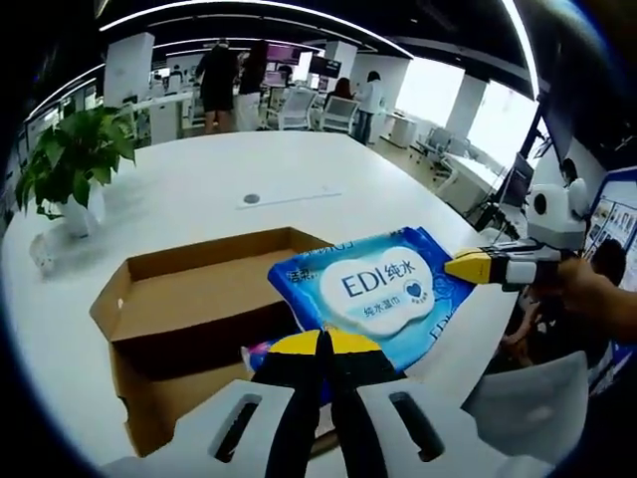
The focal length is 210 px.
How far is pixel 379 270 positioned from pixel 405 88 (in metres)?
6.108

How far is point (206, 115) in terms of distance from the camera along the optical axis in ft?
6.449

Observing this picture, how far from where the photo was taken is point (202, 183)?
49.1 cm

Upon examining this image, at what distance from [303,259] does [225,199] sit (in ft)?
1.270

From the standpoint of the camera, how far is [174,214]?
1.269 ft

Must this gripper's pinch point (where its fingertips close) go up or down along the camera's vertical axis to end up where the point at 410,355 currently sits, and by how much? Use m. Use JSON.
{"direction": "down", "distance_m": 0.035}

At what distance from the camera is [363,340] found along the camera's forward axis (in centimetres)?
9.5

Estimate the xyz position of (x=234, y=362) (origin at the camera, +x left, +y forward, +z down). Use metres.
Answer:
(0.118, 0.219, 0.162)

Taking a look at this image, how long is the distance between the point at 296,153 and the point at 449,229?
60.7cm

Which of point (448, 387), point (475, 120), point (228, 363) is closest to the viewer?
point (228, 363)

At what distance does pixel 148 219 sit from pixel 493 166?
5.154m

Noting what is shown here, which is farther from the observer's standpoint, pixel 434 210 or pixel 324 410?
pixel 434 210

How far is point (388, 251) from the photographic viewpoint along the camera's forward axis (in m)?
0.191

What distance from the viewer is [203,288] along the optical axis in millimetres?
246

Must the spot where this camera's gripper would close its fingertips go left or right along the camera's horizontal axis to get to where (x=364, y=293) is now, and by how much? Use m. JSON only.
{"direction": "right", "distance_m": 0.032}

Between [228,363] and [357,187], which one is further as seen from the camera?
[357,187]

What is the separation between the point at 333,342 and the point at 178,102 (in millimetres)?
3264

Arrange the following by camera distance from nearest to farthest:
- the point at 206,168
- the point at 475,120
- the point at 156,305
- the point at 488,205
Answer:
the point at 156,305 → the point at 206,168 → the point at 488,205 → the point at 475,120

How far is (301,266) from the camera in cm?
16.4

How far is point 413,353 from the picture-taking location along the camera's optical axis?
128 millimetres

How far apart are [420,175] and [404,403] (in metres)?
3.796

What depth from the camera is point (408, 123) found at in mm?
4003

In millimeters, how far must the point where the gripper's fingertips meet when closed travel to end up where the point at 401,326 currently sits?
63

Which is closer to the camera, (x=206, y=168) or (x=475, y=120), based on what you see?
(x=206, y=168)

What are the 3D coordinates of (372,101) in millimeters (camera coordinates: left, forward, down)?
(-819, 3042, -2363)

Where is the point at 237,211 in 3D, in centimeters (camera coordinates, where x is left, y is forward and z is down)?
(19.7, 43.9, -5.7)

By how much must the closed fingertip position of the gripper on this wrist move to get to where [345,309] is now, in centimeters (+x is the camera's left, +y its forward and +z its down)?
(-1.7, 1.7, 0.0)
